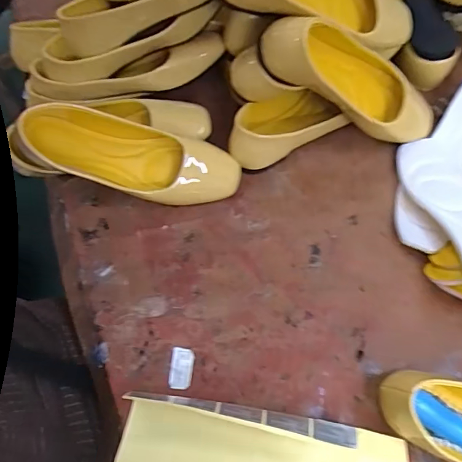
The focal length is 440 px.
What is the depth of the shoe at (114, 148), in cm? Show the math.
Edge pixels: (15, 124), (237, 188)
Actual size across the view ≈ 26.7 cm
Size in the image = √((237 - 15)² + (188 - 124)²) = 231 px
Distance from the camera = focal length × actual size / size in the image = 440 × 26.7 / 231 = 50.9 cm
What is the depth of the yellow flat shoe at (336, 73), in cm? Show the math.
Edge pixels: (266, 29), (430, 130)
Actual size across the view ≈ 21.6 cm
Size in the image = √((430 - 266)² + (130 - 29)²) = 193 px
Distance from the camera = focal length × actual size / size in the image = 440 × 21.6 / 193 = 49.2 cm
